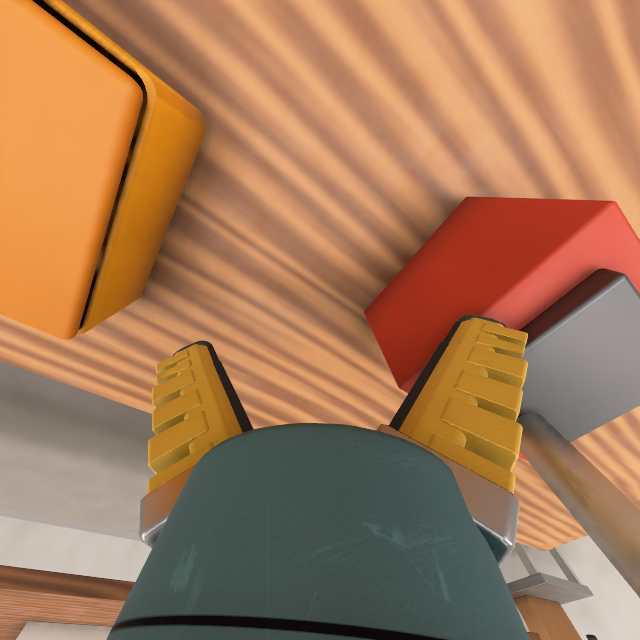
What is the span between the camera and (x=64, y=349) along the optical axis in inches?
8.09

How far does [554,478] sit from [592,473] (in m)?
0.013

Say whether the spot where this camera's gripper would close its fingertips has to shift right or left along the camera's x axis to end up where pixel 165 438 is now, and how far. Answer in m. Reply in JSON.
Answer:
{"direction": "left", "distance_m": 0.049}

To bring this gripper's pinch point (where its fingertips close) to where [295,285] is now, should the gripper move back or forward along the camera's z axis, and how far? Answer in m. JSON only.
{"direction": "forward", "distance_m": 0.069}

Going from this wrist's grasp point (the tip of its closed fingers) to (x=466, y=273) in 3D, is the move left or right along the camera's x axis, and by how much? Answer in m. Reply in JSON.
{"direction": "right", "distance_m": 0.073}

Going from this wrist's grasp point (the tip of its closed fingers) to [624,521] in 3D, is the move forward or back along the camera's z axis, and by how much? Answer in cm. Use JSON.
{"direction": "back", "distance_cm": 3.6}

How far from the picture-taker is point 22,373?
3.744 ft

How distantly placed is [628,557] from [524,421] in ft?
0.160

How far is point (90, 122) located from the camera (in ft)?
0.271

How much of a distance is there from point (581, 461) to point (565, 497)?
0.054ft

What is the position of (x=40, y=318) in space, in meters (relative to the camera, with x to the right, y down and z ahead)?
(-0.143, -0.001, 0.118)

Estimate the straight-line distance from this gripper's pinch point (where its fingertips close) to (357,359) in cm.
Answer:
11.6

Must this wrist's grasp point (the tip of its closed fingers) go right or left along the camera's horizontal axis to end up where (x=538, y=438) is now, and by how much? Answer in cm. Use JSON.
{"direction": "right", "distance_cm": 9.8}

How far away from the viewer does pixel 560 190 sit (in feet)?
0.531

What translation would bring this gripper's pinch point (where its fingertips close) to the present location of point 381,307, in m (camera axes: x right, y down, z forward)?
(0.042, -0.027, 0.061)

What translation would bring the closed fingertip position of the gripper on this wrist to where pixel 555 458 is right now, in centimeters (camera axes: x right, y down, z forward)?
(9.8, 4.4, -1.6)

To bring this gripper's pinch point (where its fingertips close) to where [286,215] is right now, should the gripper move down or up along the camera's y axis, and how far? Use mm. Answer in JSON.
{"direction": "up", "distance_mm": 90}

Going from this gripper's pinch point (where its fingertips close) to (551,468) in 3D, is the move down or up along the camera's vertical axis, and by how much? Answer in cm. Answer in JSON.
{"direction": "down", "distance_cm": 4.8}

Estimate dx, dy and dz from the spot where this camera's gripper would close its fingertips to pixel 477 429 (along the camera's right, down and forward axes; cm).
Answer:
(3.3, 0.9, -6.2)

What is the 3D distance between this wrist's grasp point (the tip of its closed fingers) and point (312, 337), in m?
0.095
